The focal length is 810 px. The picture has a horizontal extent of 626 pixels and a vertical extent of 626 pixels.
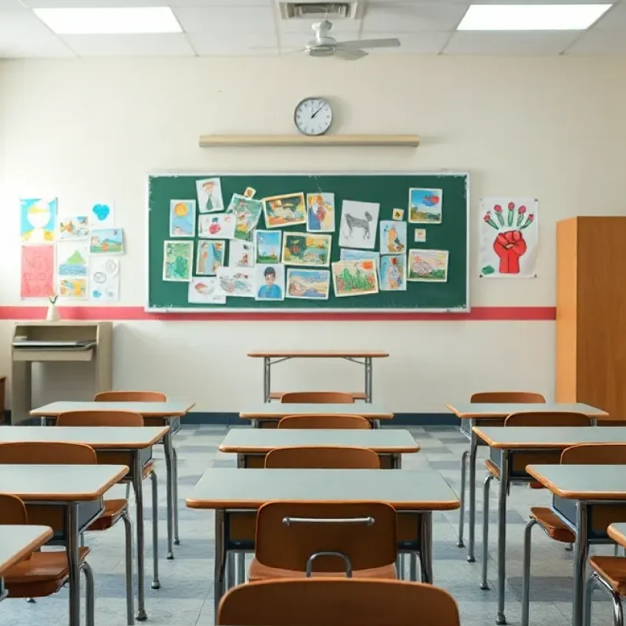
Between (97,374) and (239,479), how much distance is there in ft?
16.2

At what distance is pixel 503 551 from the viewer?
3141 millimetres

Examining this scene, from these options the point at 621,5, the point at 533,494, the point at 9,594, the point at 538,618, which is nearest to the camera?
the point at 9,594

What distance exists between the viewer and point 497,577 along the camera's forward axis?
3.43 metres

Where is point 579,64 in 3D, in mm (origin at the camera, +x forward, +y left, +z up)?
(7308, -2398, 2238)

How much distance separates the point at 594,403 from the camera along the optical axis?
6.79 m

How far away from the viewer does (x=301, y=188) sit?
288 inches

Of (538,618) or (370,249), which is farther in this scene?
(370,249)

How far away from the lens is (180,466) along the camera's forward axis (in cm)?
568

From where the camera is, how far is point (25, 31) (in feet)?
21.6

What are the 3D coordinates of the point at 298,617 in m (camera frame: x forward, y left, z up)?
(1.36, 0.02, -0.51)

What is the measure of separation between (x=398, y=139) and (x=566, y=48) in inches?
64.9

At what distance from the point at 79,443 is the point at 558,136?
581cm

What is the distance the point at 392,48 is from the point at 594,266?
256 cm

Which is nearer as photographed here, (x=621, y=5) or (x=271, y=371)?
(x=621, y=5)

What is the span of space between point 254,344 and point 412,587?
239 inches

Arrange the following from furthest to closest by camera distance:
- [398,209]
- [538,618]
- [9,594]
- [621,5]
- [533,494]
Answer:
[398,209], [621,5], [533,494], [538,618], [9,594]

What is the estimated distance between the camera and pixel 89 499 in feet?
7.20

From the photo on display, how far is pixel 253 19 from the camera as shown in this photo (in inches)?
250

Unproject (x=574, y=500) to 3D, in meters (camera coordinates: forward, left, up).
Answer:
(2.39, -0.77, -0.56)

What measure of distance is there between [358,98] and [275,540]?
19.3ft

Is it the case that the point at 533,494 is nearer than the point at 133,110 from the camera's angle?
Yes

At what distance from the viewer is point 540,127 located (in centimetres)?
731
